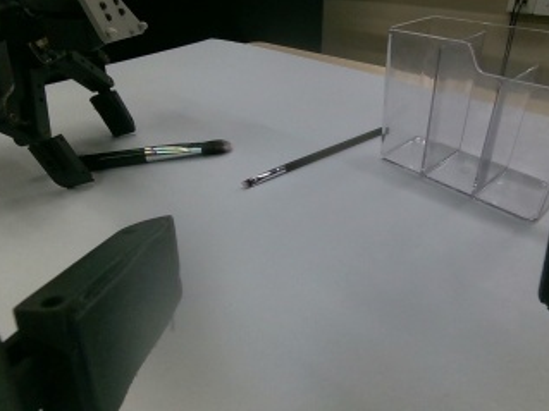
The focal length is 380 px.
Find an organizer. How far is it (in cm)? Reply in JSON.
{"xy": [496, 88], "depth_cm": 21.4}
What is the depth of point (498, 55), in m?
0.262
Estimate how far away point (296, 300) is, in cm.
19.6
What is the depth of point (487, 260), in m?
0.213
